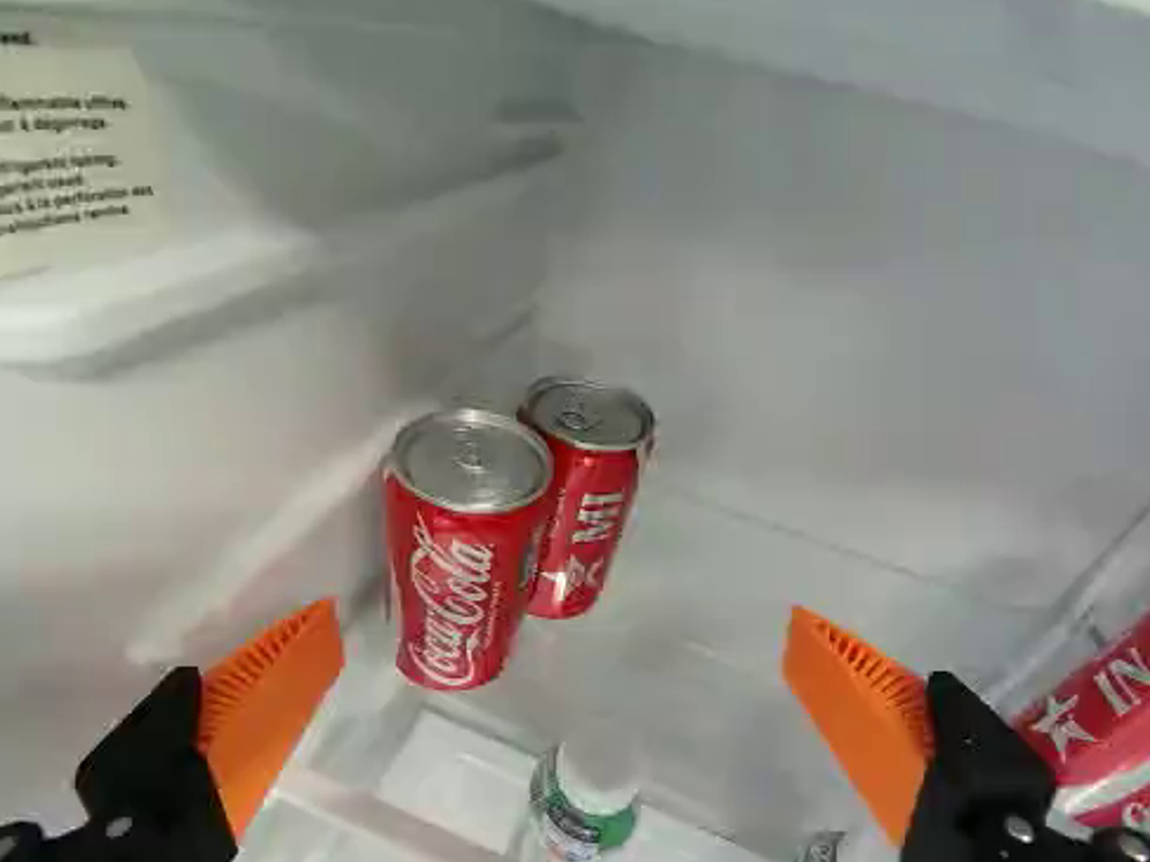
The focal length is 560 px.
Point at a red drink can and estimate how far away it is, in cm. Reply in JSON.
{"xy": [597, 427], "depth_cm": 21.9}
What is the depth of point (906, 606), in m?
0.386
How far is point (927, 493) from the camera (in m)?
0.343
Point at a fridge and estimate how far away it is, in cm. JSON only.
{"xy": [915, 203], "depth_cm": 27.3}
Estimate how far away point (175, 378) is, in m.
0.124
